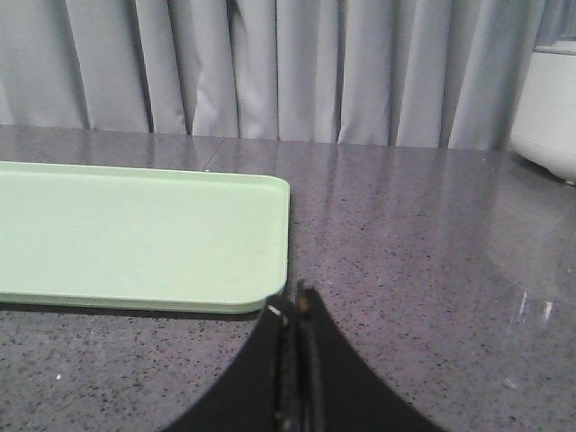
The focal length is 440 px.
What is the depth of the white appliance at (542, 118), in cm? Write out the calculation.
Physical size ≈ 14.6 cm
Edges: (542, 53), (542, 166)
Size in the image = 166 − 53 = 113 px
Distance from the camera = focal length × physical size / size in the image = 440 × 14.6 / 113 = 56.8 cm
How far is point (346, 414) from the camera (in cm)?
6.4
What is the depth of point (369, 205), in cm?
47.8
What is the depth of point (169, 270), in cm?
33.0
